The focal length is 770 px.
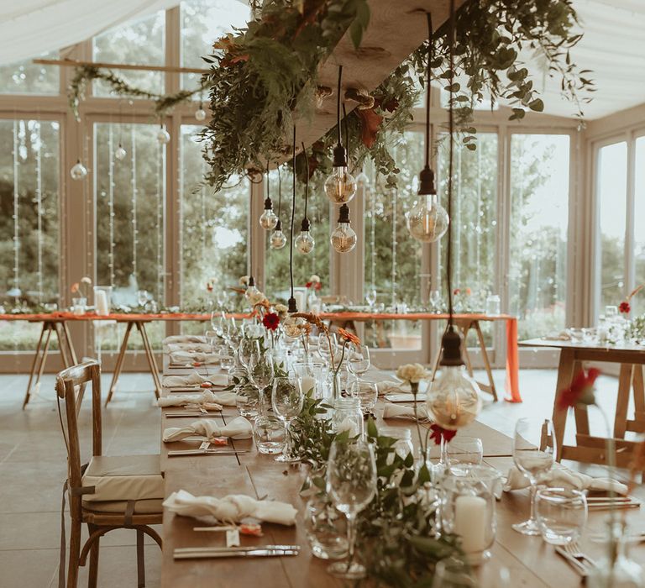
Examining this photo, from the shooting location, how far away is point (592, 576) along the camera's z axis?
1.16 meters

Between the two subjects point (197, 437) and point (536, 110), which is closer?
point (536, 110)

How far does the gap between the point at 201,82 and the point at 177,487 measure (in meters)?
2.12

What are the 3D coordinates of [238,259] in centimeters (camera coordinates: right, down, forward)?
(-107, -45, 984)

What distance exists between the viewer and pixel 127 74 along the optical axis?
31.6 feet

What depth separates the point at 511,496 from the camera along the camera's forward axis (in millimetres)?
2043

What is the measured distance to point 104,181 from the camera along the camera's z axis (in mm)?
9594

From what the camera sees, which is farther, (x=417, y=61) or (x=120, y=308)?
(x=120, y=308)

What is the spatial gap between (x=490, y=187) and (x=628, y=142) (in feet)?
5.80

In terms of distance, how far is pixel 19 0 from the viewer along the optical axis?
6738mm

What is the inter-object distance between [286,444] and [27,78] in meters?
8.48

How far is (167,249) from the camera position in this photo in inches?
382

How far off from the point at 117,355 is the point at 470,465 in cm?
796

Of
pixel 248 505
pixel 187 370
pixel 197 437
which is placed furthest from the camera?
pixel 187 370

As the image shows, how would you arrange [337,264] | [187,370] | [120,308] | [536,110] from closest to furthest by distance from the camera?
1. [536,110]
2. [187,370]
3. [120,308]
4. [337,264]

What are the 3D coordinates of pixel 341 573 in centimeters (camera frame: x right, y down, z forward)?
(4, 54, 148)

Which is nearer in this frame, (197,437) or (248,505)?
(248,505)

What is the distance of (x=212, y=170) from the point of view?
12.4ft

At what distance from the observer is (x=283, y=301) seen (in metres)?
9.51

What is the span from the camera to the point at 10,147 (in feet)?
31.0

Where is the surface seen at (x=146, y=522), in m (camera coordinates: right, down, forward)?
(-0.64, 0.83, 2.79)

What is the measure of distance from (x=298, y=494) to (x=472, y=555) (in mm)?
612

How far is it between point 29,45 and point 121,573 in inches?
253
